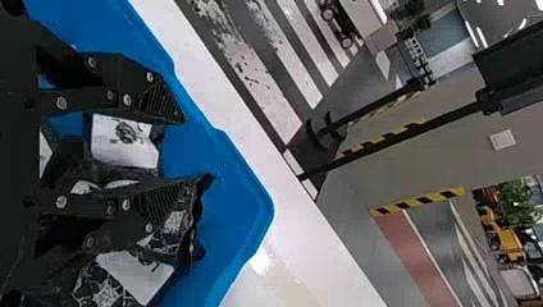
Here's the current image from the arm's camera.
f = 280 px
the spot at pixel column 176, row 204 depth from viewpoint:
0.2 m
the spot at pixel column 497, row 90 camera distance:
1.2 m
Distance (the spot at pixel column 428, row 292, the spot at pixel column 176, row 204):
3.7 m
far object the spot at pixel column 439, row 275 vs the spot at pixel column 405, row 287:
the spot at pixel column 439, row 275
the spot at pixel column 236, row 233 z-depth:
0.3 m
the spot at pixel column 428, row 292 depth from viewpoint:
3.1 m
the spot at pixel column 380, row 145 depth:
1.5 m
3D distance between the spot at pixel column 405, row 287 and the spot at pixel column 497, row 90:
2.2 m
